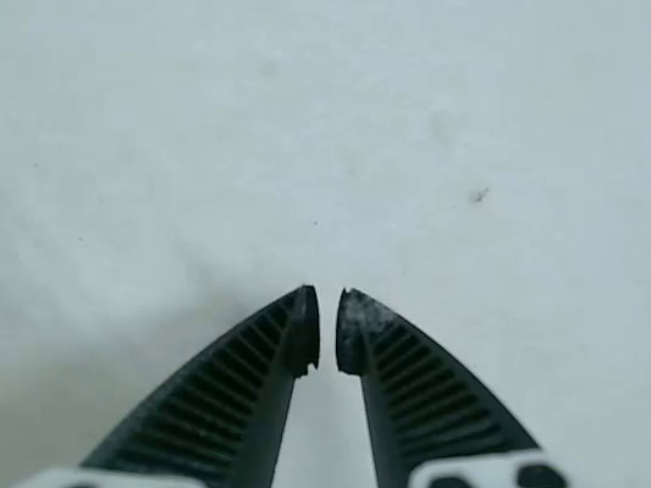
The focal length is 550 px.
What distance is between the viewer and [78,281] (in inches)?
5.81

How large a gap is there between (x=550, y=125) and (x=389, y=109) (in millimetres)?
59

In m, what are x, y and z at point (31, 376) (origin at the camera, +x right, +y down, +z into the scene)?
(-0.073, 0.033, 0.143)

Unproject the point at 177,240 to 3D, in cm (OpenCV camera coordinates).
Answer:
(-4.0, -0.1, 15.2)

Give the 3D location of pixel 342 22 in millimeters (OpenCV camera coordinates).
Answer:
(5, -68, 170)

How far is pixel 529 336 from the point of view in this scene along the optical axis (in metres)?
0.178

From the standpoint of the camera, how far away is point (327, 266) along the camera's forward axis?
0.524 ft

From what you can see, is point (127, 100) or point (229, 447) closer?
point (229, 447)

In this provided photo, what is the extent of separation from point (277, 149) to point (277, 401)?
0.078m

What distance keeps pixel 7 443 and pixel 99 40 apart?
107 mm

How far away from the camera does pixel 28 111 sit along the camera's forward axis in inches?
5.91

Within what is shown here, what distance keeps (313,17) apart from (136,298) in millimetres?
97

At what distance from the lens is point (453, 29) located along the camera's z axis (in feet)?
0.583

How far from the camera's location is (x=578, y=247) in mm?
185

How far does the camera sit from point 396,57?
6.76 inches

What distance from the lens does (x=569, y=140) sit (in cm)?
18.6

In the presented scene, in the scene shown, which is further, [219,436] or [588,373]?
[588,373]

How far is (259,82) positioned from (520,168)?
8.9cm

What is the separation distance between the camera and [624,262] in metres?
0.190
